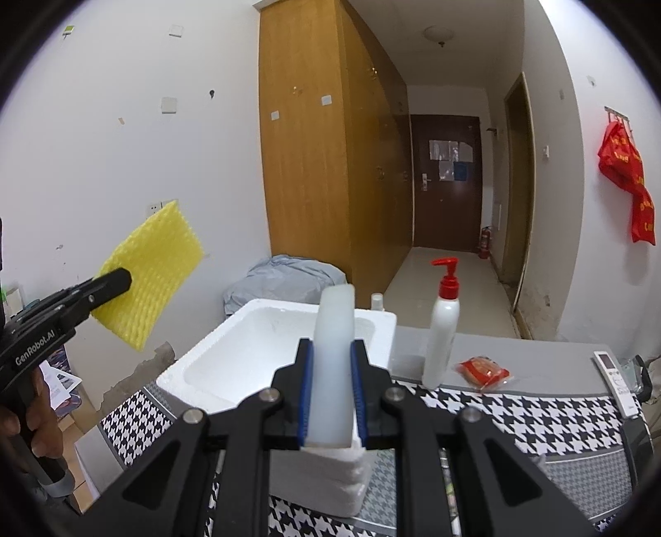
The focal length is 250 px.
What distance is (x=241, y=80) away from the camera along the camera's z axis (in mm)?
1135

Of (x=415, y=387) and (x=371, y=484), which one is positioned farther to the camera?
(x=415, y=387)

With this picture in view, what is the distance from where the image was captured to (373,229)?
1832mm

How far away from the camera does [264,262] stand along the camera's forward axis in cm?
164.6

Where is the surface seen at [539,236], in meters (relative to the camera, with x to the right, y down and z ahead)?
(1.468, -0.312, 1.314)

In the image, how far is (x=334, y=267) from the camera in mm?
1501

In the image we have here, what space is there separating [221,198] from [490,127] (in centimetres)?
352.0

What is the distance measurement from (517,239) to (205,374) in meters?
2.836

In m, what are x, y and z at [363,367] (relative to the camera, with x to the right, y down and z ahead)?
(0.013, 0.034, 0.096)

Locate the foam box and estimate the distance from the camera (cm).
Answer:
(206,364), 21.7 cm

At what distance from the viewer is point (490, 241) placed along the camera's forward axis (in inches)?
118.54

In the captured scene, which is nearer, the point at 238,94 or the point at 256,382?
the point at 256,382

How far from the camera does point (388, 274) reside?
2.402m

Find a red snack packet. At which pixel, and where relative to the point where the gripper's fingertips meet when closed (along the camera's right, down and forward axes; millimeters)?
(483,372), offset (240, 108, 201)

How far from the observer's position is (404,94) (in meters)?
2.675

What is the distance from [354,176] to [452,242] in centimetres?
266.8

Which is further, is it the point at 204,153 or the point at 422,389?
the point at 204,153

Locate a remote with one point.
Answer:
(617,381)

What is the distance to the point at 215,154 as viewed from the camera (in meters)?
1.148

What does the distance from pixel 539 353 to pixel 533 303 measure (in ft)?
4.715

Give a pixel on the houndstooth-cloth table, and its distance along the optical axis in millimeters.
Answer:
[516, 417], 252 millimeters
